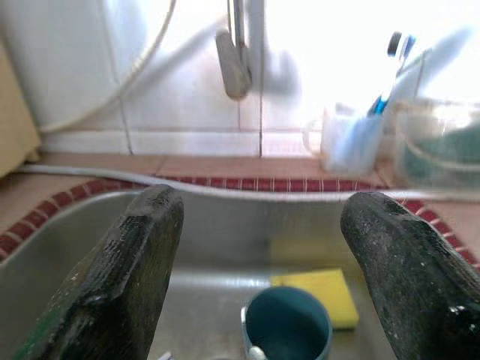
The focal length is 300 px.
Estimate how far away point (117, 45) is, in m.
0.374
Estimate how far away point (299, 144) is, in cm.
41.5
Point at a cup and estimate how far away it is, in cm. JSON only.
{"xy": [286, 325], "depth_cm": 30.6}
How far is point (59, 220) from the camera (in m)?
0.331
